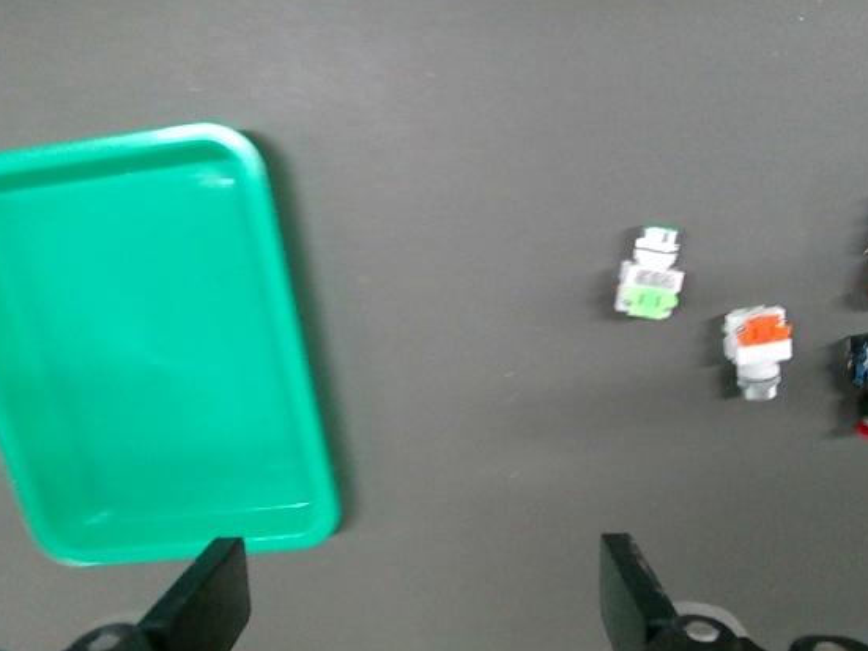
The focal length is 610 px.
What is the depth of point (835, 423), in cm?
46.6
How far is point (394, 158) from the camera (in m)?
0.43
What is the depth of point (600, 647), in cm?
53.9
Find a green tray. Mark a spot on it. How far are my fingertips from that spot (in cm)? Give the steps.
Where the fingertips would meet: pixel (426, 576), depth ~ 16.4 cm
Green tray: pixel (129, 327), depth ~ 48.1 cm
Forward = object depth - fingertip depth = 48.1 - 16.4 = 31.7 cm
Right of the fingertips ~ -25.5 cm
Down from the fingertips ~ -7.7 cm
Distance = sqrt(forward**2 + right**2 + down**2) = sqrt(31.7**2 + (-25.5)**2 + (-7.7)**2) = 41.4 cm
